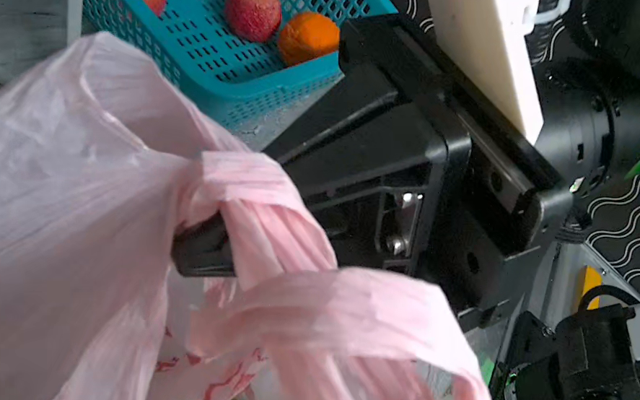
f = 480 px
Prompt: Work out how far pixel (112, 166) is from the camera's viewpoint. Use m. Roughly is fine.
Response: 0.14m, roughly.

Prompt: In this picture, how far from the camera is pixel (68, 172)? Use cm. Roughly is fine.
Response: Close to 14cm.

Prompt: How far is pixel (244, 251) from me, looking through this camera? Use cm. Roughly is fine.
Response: Approximately 11cm.

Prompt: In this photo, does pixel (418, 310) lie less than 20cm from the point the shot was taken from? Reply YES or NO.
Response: YES.

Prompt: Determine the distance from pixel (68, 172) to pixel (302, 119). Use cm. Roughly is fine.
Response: It comes to 6cm.

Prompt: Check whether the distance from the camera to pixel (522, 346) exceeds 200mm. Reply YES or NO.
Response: YES.

